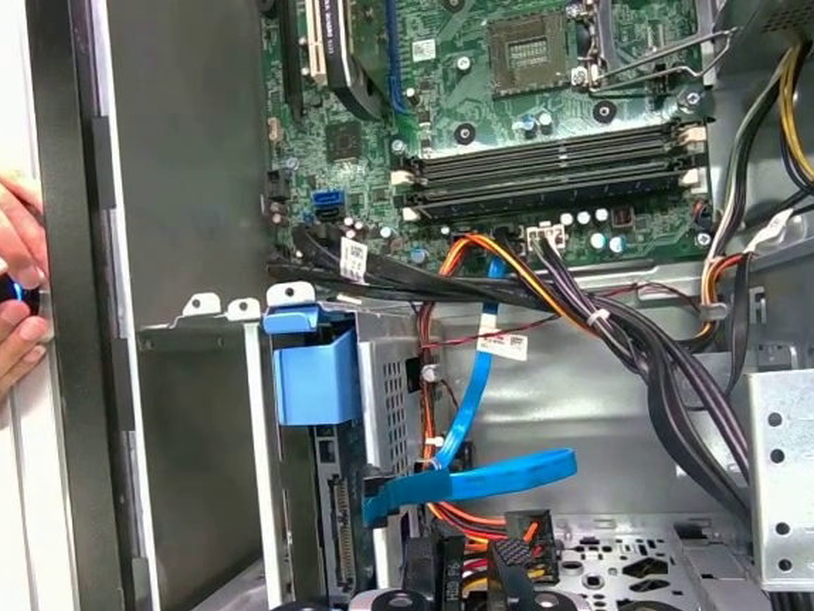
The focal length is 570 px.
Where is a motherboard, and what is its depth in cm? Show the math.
Position in the image: (431, 121)
Endpoints: (268, 135), (705, 135)
Size in the image = 705 - 268 = 437 px
True size: about 23.9 cm
Distance from the camera = focal length * true size / size in the image = 570 * 23.9 / 437 = 31.2 cm
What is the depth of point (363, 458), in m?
0.199
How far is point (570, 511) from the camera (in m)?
0.325
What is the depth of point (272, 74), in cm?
33.9
